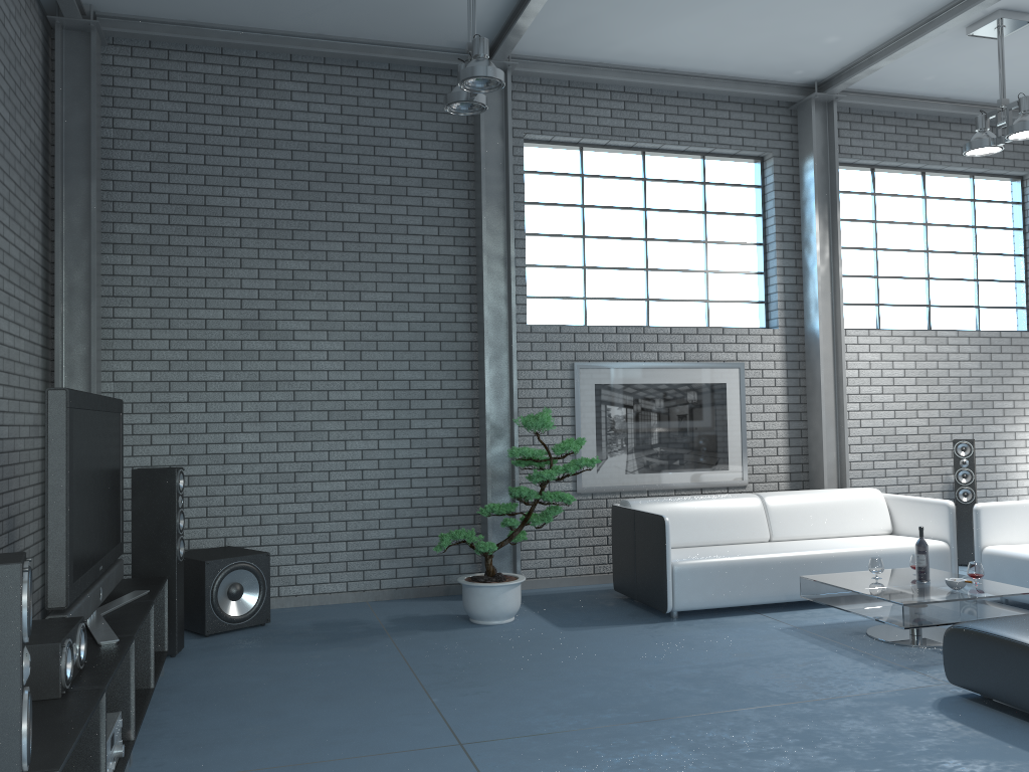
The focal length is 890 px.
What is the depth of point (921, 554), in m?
5.122
